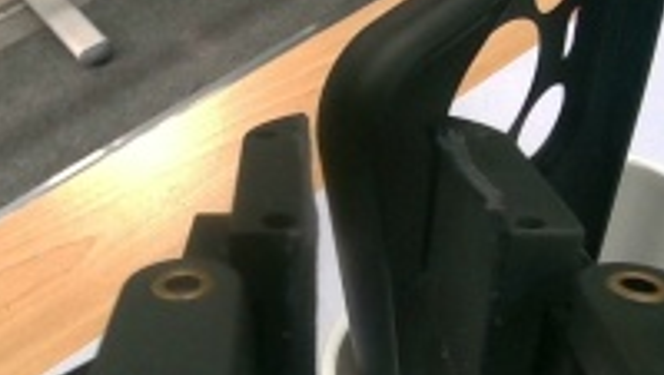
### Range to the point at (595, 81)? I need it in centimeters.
14.4

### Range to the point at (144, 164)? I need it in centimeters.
34.1

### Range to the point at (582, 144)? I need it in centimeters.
15.5

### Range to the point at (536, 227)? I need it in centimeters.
8.2

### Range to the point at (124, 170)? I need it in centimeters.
33.8

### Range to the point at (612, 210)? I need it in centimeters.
17.9

